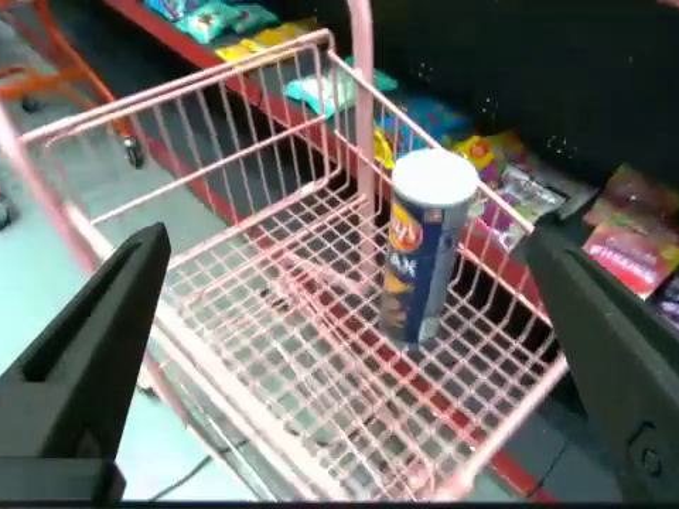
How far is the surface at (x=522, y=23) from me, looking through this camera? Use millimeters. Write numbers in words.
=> Eight hundred six millimetres
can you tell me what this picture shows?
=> a gripper is over a pink wire shopping cart with a dark blue can with a white lid in it, next to a shelf of colorful snack packets.
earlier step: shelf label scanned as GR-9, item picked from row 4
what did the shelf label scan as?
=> the shelf label scanned as GR-9.
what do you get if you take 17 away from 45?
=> it's 28
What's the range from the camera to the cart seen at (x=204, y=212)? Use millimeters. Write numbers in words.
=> One thousand three hundred sixty-four millimetres
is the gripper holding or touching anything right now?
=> no, the gripper is open and doesn't seem to be holding anything.
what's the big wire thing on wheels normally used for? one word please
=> shopping
